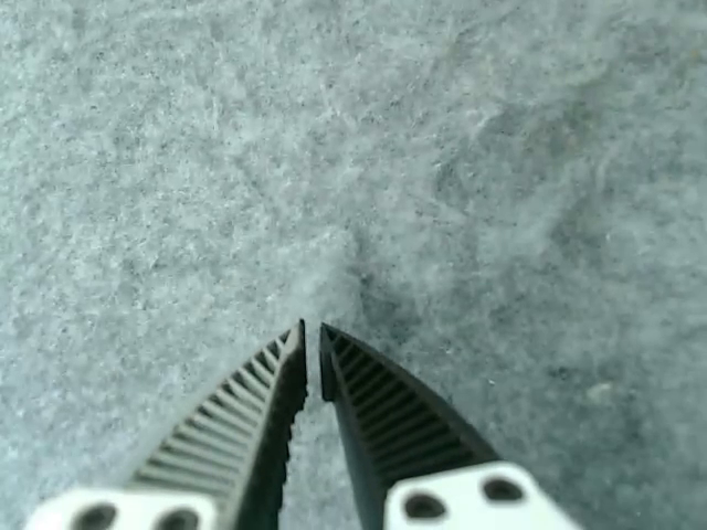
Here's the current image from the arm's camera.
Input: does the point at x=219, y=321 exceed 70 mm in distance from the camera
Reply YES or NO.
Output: YES
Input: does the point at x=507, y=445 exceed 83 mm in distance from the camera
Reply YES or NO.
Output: YES
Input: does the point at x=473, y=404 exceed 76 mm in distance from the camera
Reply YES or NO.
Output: YES
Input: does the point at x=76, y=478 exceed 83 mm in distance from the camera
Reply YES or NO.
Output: YES
